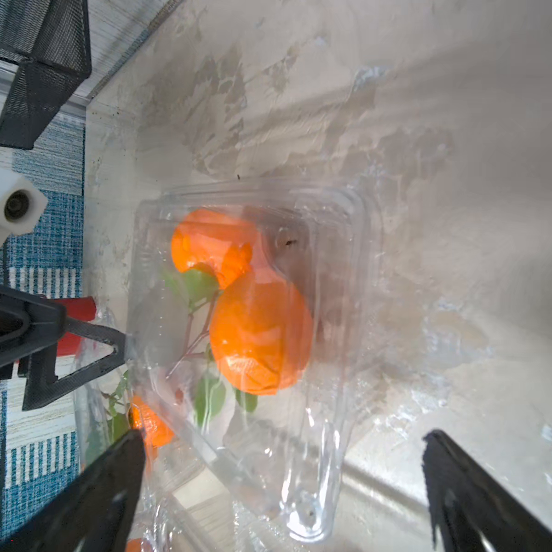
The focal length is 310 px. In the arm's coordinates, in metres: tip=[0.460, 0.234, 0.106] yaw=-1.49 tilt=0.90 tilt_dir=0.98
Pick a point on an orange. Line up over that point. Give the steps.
Orange: at (255, 365)
Going straight down, the gripper lands at: (407, 388)
Gap right in the picture ≈ -0.063 m
Gap up in the picture ≈ 0.007 m
Picture right, in the arm's axes = (cos(yaw), sin(yaw)) = (cos(-1.49), sin(-1.49)) = (0.081, -0.997)
Picture up, in the arm's axes = (-sin(yaw), cos(yaw)) = (0.997, 0.081)
Move = gap right × picture right + gap up × picture up = -0.063 × (0.081, -0.997) + 0.007 × (0.997, 0.081) = (0.002, 0.063) m
Goal = tip + move = (0.460, 0.234) + (0.002, 0.063) = (0.462, 0.297) m
Length of the move = √(0.002² + 0.063²) = 0.063 m
Lined up before moving (within 0.02 m)? 0.063 ≥ 0.02, so no
